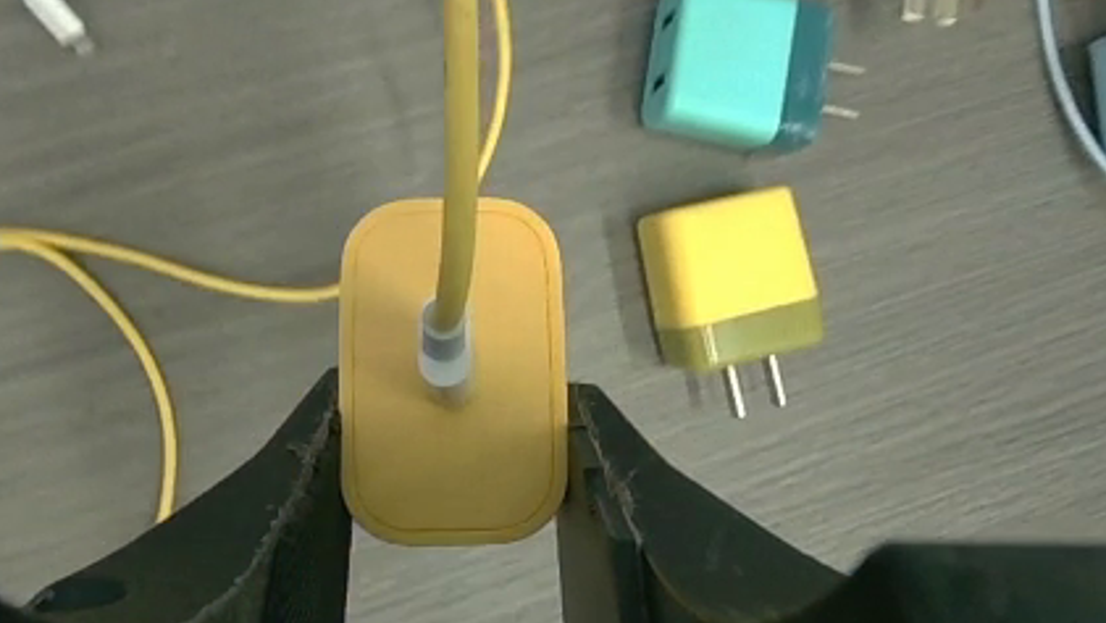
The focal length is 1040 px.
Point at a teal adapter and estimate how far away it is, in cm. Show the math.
Position in the image: (729, 64)
Endpoints: (647, 50), (825, 82)
Size in pixels = √((825 - 647)² + (82 - 50)²) = 181 px
Real size ≈ 4.9 cm
Distance = focal length · real size / size in pixels = 1040 · 4.9 / 181 = 28.2 cm
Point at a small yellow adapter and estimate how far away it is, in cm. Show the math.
Position in the image: (723, 279)
Endpoints: (652, 324), (818, 285)
Size in pixels = √((818 - 652)² + (324 - 285)²) = 171 px
Real size ≈ 4.6 cm
Distance = focal length · real size / size in pixels = 1040 · 4.6 / 171 = 28.0 cm
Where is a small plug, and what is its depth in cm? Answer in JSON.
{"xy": [440, 353], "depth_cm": 12.0}
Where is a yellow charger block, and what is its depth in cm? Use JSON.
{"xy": [510, 300], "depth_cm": 13.1}
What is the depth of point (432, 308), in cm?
11.6
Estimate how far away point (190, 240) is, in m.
0.273
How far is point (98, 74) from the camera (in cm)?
26.9
